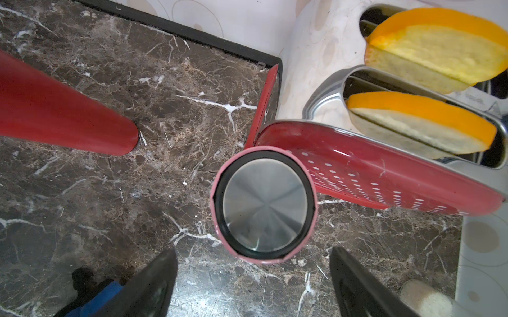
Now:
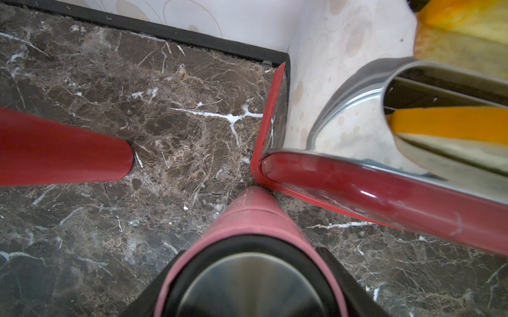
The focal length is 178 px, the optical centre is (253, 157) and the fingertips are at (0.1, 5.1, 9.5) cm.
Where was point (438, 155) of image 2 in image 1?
[373, 124]
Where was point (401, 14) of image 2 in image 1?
[357, 36]
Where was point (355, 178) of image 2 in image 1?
[327, 138]
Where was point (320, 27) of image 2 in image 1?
[306, 39]
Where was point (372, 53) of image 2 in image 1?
[338, 59]
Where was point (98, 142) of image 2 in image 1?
[107, 115]
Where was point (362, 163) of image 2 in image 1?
[331, 127]
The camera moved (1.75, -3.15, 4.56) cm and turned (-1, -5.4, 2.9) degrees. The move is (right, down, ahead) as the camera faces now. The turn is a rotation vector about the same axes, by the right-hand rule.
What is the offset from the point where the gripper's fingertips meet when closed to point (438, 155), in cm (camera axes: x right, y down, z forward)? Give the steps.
Same point in image 1: (373, 124)
Lens distortion: small
With the camera's turn undone = (373, 124) rotated by (1, 5.4, -2.9) degrees = (398, 111)
Disparity in y = 111 - 155 = -44 px
Pixels from centre = 111 - 157 = -46 px
Depth = (focal length * move down - pixels from centre * move ahead) / disparity = (178 * (-3.15) - (-46) * 4.56) / (-44) = (-560.7 - (-209.76)) / (-44) = -350.94 / (-44) = 8.0 cm
Right of the camera = (x - centre x) * depth / focal length = (438 - 253) * 8.0 / 178 = 8.3 cm
Down from the camera = (y - centre y) * depth / focal length = (155 - 157) * 8.0 / 178 = -0.1 cm
Offset = (right, down, depth) - fingertips = (8.3, -0.1, 8.0) - (0.1, 5.1, 9.5) = (8.2, -5.2, -1.5) cm
If I closed now, would that point be between the fingertips? no
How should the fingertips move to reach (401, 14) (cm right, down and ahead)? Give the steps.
Same point in image 1: (357, 36)
Lens distortion: small
With the camera's turn undone = (357, 36) rotated by (1, 5.4, -2.9) degrees = (375, 18)
Disparity in x = 375 - 401 = -26 px
Pixels from centre = 375 - 253 = 122 px
Depth = (focal length * move right - pixels from centre * move ahead) / disparity = (178 * 1.75 - 122 * 4.56) / (-26) = (311.5 - 556.32) / (-26) = -244.82 / (-26) = 9.4 cm
Right of the camera: about 7.8 cm
Down from the camera: about -7.0 cm
Offset = (right, down, depth) - fingertips = (7.8, -7.0, 9.4) - (0.1, 5.1, 9.5) = (7.7, -12.1, -0.1) cm
If I closed now, would that point be between the fingertips? no
